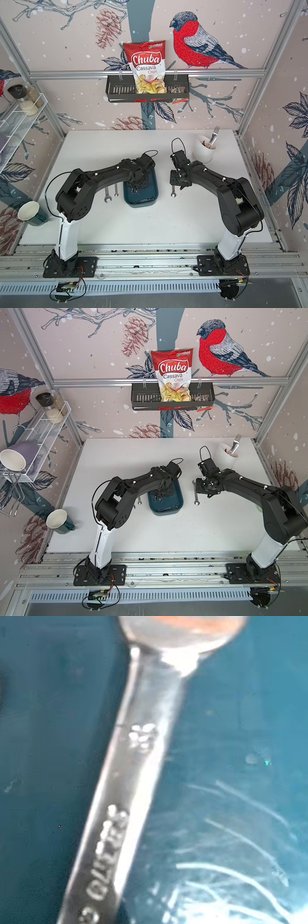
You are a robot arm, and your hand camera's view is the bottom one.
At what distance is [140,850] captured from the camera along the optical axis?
0.095 meters

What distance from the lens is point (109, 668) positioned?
0.084 metres

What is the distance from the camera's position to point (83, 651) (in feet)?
0.269

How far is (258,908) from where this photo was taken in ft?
0.344

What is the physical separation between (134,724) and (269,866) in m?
0.046

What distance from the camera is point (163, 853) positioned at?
0.097m

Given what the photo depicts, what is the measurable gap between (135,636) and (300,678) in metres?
0.036

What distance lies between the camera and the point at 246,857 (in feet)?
0.332

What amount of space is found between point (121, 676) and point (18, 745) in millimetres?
27

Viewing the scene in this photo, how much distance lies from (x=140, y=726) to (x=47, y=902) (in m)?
0.046

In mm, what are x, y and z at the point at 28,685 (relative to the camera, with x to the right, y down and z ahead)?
(-28, -17, 82)

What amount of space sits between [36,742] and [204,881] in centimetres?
5.0

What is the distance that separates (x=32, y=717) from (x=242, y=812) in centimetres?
5.2

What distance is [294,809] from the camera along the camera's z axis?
0.100 metres

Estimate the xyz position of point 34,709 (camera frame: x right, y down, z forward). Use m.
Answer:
(-0.027, -0.013, 0.083)

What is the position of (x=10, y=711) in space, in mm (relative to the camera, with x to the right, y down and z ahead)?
(-32, -12, 82)

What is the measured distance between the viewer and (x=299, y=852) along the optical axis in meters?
0.103

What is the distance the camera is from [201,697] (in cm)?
8.9
